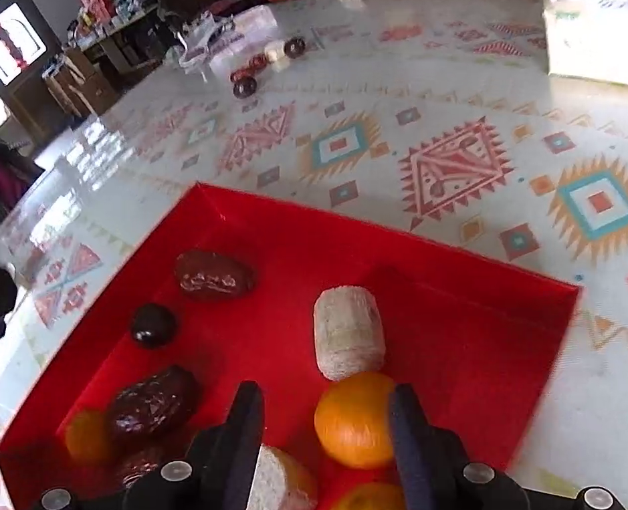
Query: Distance to the surface at (267, 25) exceeds distance to the surface at (326, 89) by how much?
[A] 0.27 m
[B] 0.66 m
[C] 0.42 m
Result: [A] 0.27 m
Query: How much farther than the surface at (84, 432) is the surface at (267, 79) from the camera?
[A] 0.27 m
[B] 0.51 m
Result: [A] 0.27 m
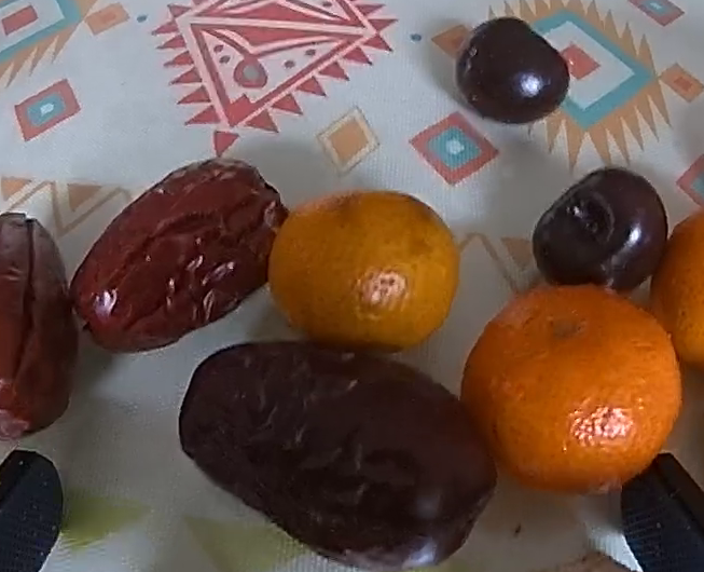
Query: Distance to the surface at (447, 376) exceeds distance to the surface at (289, 376) by how much? Round it.
Result: 0.03 m.
Query: How much farther than the surface at (442, 411) is the surface at (452, 9) from the camera?
[A] 0.10 m
[B] 0.05 m
[C] 0.22 m
Result: [A] 0.10 m
